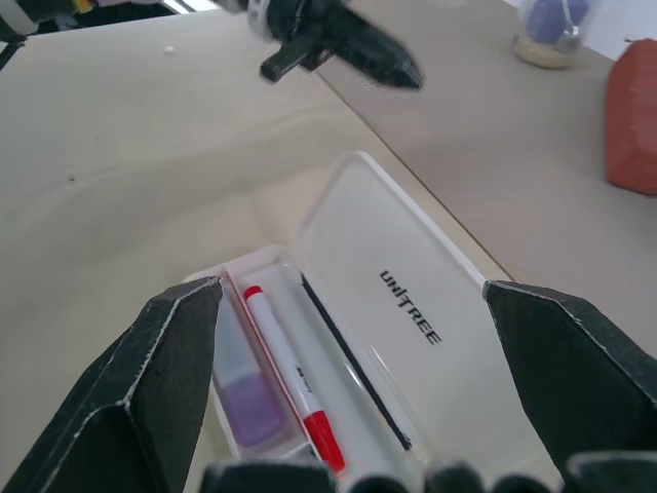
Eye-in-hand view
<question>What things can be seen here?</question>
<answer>An open white case, a red and white marker, a purple and white item, a thin black stick, a red object, a container with something purple in it, dark gripper jaws and another black robotic-looking part.</answer>
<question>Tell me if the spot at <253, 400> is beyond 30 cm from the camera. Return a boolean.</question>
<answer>false</answer>
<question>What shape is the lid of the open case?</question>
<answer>A rectangle with rounded corners</answer>
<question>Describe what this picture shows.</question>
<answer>An open white pencil case with a red and white marker and a purple and white item inside sits on a pale table, between the dark jaws of a gripper.</answer>
